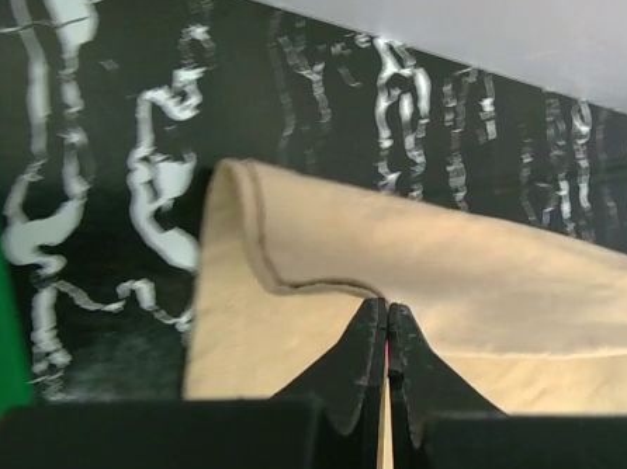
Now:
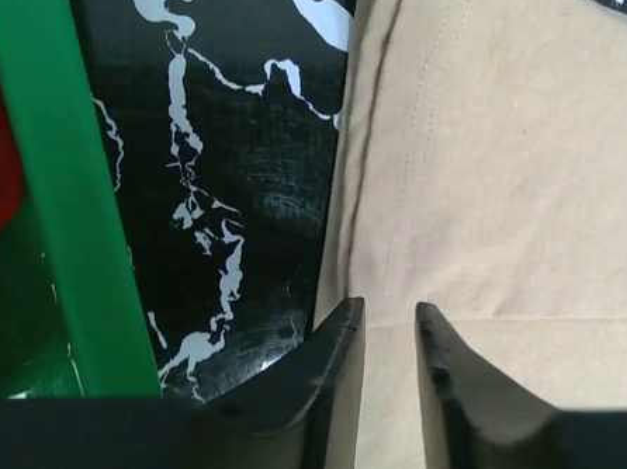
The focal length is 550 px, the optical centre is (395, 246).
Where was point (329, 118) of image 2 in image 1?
[174, 322]
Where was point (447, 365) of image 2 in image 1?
on the gripper
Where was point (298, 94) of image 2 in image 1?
[151, 305]
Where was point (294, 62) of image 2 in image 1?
[147, 280]
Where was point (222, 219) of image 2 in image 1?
hidden
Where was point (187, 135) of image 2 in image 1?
[49, 354]
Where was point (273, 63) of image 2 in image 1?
[128, 285]
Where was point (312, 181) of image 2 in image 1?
[161, 376]
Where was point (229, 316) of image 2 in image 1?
out of view
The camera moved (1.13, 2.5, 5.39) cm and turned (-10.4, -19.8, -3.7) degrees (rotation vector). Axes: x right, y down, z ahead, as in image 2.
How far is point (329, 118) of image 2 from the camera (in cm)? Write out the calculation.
Same point in image 1: (174, 322)
Lens distortion: small
With the camera's turn undone = (174, 322) rotated by (10.4, 19.8, 3.7) degrees = (375, 212)
Shift in y = 212 − 118 = 94 px
Pixels from centre = 212 − 246 = -34 px
Depth = (focal length × move down − pixels from centre × move ahead) / shift = (550 × 2.5 − (-34) × 5.39) / 94 = (1375 − (-183.26)) / 94 = 1558.26 / 94 = 16.6 cm
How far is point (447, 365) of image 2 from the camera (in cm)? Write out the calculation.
Same point in image 1: it moves with the camera, so can't triangulate
Depth by eye ≈ 9.8 cm
